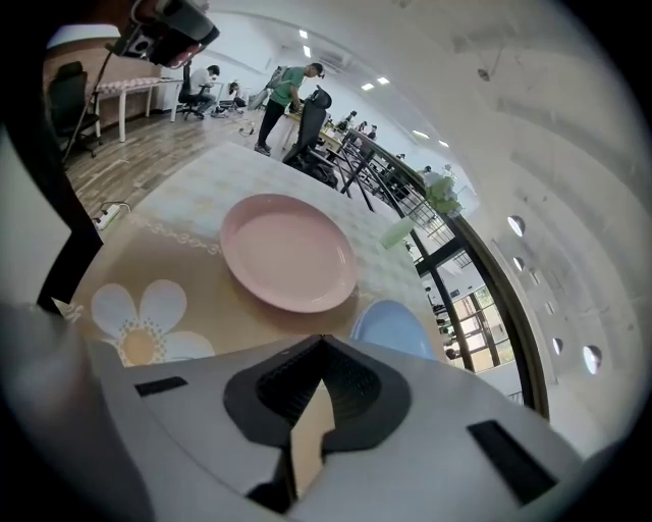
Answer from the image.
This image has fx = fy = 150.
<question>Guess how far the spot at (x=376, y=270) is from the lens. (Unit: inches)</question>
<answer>15.8</answer>
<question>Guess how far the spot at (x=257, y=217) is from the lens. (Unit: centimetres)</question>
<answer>27.6</answer>
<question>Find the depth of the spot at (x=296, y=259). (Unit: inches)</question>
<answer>11.0</answer>
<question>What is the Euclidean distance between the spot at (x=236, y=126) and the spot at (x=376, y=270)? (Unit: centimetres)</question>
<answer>400.8</answer>
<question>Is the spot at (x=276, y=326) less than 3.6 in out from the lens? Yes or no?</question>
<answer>No</answer>
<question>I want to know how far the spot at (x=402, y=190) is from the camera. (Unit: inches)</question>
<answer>141.6</answer>
